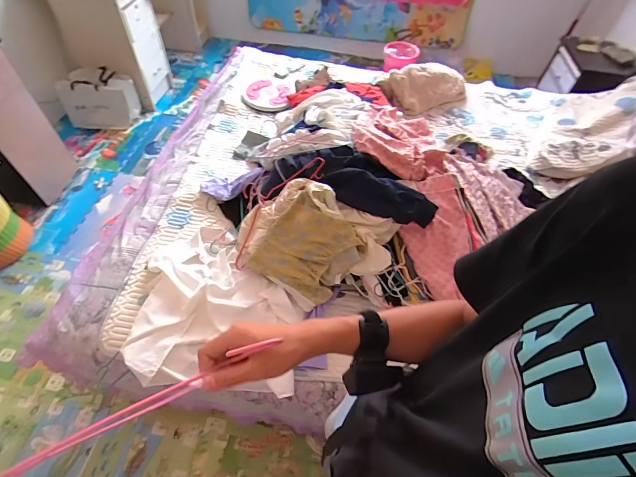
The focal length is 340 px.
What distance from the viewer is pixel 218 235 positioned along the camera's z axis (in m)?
1.182

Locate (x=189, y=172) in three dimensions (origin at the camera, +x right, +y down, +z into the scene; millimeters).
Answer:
(-522, -270, 1387)

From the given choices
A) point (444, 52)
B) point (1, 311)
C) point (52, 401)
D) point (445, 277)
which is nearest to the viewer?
point (445, 277)

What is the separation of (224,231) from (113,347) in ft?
1.550

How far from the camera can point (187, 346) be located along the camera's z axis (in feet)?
3.108

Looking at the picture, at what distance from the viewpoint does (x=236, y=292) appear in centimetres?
103.2

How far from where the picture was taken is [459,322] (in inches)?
16.27

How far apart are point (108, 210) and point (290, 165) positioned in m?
1.173

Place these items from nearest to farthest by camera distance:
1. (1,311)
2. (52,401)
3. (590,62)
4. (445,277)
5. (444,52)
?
(445,277), (52,401), (1,311), (590,62), (444,52)

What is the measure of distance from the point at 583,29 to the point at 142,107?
110.69 inches

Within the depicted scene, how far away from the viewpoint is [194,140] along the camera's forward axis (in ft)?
4.909

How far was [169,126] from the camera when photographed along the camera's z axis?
219.3 cm

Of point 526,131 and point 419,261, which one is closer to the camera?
point 419,261

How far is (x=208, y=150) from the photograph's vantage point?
57.62 inches

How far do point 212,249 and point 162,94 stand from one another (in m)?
1.805

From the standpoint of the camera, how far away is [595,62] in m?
1.944

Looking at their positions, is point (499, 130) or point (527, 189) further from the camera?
point (499, 130)

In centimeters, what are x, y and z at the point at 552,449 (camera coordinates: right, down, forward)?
(13.6, 12.3, 19.9)

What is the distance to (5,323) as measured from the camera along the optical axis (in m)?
1.402

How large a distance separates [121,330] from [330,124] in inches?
35.78

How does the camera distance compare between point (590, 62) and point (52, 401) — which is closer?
point (52, 401)

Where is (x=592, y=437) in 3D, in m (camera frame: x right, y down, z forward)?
(0.147, 0.107, 0.183)

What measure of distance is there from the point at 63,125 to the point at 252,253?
1900mm
